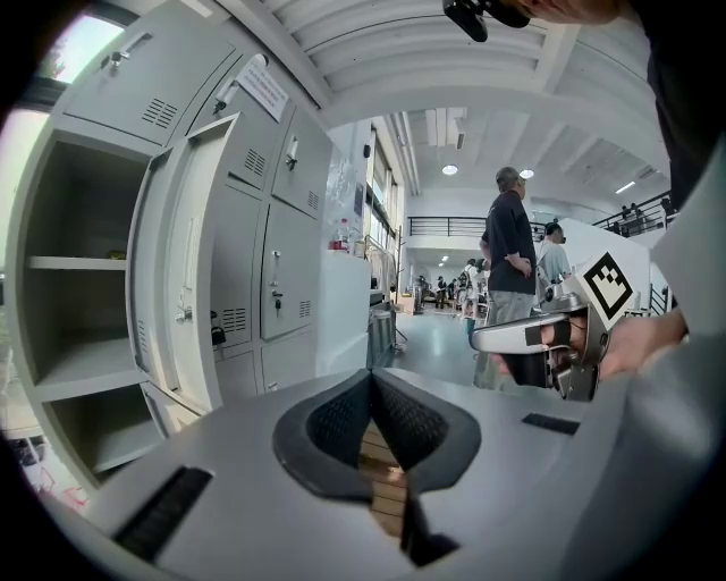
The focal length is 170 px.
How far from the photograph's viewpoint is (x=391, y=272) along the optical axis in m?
2.859

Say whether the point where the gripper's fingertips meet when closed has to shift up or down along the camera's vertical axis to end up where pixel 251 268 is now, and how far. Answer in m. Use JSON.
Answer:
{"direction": "up", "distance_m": 0.108}

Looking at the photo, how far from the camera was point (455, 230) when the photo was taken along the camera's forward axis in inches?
176.36

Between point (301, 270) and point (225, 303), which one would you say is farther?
point (301, 270)

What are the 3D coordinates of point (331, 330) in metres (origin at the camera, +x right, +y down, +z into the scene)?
(-0.158, 0.205, 0.785)

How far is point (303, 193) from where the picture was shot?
1.915ft

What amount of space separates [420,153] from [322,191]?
4.620m

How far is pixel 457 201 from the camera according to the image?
446.4cm

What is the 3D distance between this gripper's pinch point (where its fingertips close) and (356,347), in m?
0.941

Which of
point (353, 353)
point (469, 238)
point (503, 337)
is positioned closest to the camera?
point (503, 337)

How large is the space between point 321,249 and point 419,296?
13.097 ft

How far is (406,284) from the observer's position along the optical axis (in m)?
4.580

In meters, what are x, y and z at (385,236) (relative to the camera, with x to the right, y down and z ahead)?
(0.489, -1.266, 4.118)

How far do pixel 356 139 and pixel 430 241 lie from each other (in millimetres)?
3470

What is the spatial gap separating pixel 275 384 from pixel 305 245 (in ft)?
1.727

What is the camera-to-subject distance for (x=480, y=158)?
3.284m

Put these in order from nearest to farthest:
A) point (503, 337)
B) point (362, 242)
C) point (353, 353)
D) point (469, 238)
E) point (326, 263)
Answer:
point (503, 337), point (326, 263), point (353, 353), point (362, 242), point (469, 238)

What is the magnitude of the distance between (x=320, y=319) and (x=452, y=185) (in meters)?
5.868

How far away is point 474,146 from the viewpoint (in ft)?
9.864

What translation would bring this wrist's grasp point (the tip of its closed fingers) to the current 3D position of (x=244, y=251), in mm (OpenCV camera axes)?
(-336, -152, 293)

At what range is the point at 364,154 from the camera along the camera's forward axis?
2.097 metres

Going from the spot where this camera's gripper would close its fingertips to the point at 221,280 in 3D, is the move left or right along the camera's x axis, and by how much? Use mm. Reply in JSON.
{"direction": "left", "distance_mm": 363}

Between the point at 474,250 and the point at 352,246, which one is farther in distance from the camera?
the point at 474,250

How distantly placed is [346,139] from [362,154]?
46.8 centimetres

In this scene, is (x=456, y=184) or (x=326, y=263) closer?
(x=326, y=263)

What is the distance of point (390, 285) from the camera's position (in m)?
2.837

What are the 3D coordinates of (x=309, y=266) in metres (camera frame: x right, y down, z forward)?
(-0.227, -0.087, 0.667)
